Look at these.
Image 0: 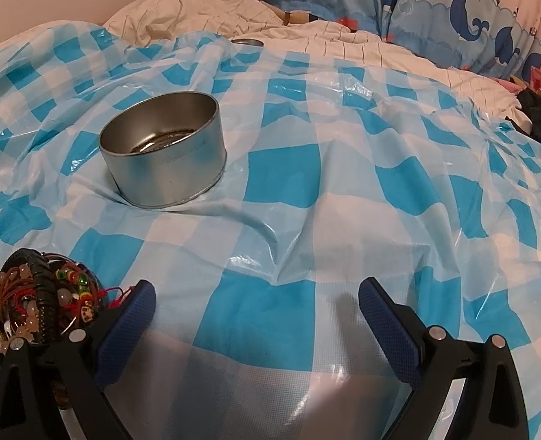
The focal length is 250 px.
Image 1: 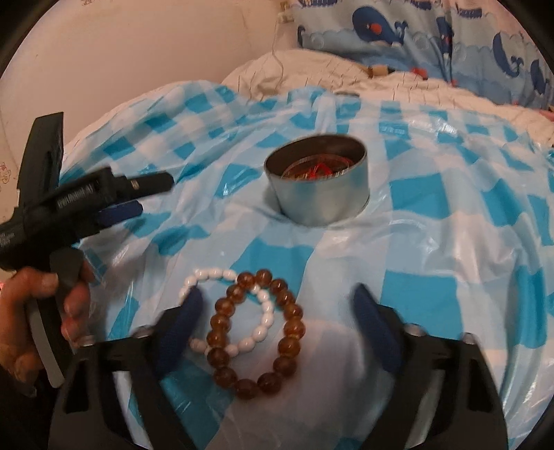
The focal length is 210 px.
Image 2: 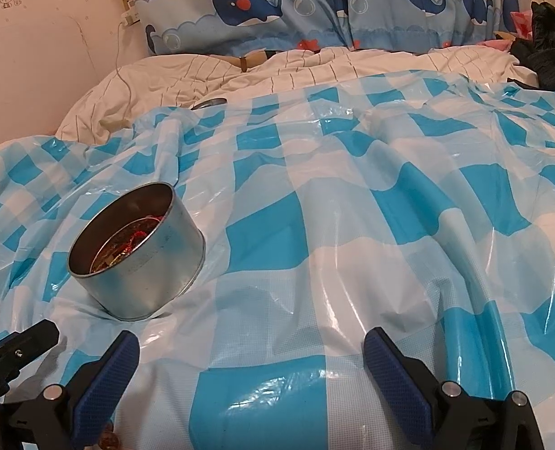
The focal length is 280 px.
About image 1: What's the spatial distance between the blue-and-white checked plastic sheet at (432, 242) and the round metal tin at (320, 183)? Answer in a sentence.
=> The real-world distance between the blue-and-white checked plastic sheet at (432, 242) and the round metal tin at (320, 183) is approximately 4.0 inches.
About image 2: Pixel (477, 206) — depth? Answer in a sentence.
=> Seen from the camera, pixel (477, 206) lies at a depth of 5.6 inches.
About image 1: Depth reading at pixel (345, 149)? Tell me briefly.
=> The distance from the camera to pixel (345, 149) is 8.2 inches.
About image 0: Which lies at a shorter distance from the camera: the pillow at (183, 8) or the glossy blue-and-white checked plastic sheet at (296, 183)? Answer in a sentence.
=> For the pillow at (183, 8) versus the glossy blue-and-white checked plastic sheet at (296, 183), closer to the camera is the glossy blue-and-white checked plastic sheet.
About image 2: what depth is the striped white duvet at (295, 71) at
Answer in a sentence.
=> The camera's distance to the striped white duvet at (295, 71) comes out to 29.2 inches.
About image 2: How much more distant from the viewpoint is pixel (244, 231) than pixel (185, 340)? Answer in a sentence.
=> Relative to the camera, pixel (244, 231) is deeper than pixel (185, 340) by 2.1 inches.
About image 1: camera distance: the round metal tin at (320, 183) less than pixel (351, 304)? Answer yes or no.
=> No.
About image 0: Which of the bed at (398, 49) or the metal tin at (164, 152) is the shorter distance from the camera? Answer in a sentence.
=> Between the bed at (398, 49) and the metal tin at (164, 152), the lens is nearest to the metal tin.
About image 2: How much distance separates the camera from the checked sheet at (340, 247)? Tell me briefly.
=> The depth of the checked sheet at (340, 247) is 5.7 inches.
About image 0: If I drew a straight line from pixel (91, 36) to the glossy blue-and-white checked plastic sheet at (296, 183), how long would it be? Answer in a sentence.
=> Pixel (91, 36) and the glossy blue-and-white checked plastic sheet at (296, 183) sit about 21.0 inches from each other.
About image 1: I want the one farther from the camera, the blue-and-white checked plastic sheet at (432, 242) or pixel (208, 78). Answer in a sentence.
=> Checking the blue-and-white checked plastic sheet at (432, 242) against pixel (208, 78), the farther from the camera turns out to be pixel (208, 78).
